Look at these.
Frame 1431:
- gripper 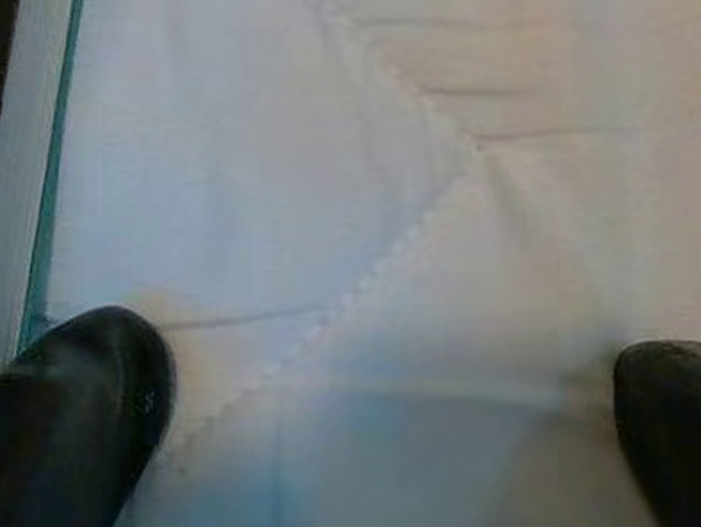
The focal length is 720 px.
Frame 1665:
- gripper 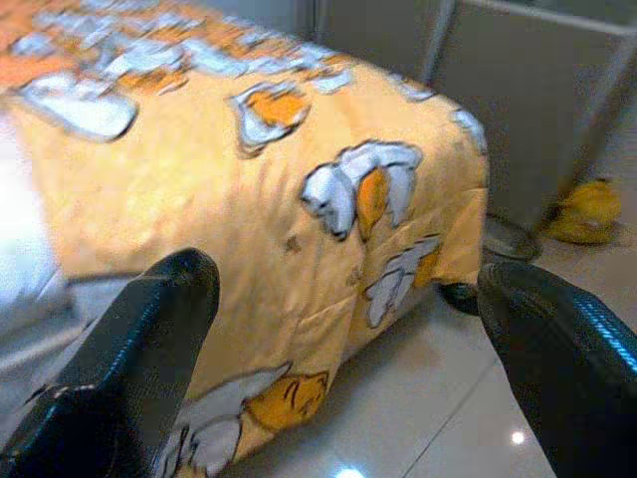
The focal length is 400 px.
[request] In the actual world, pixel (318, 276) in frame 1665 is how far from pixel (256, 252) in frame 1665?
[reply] Roughly 11.8 cm.
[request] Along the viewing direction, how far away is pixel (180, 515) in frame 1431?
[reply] 9.6 cm or so.
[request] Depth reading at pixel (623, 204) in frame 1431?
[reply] Roughly 10.6 cm from the viewpoint.
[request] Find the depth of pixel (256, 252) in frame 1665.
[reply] About 50.5 cm.
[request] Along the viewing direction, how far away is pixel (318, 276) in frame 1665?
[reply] 58.6 cm from the camera.
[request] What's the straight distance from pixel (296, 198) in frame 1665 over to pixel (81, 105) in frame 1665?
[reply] Roughly 29.6 cm.
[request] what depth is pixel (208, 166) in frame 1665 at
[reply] Pixel (208, 166) in frame 1665 sits about 49.4 cm away.
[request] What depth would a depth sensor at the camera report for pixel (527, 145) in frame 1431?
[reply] It's 10.8 cm away.
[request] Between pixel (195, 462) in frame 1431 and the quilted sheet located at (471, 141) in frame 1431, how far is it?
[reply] The distance is about 6.1 cm.
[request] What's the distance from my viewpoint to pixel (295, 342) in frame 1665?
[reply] It's 59.9 cm away.
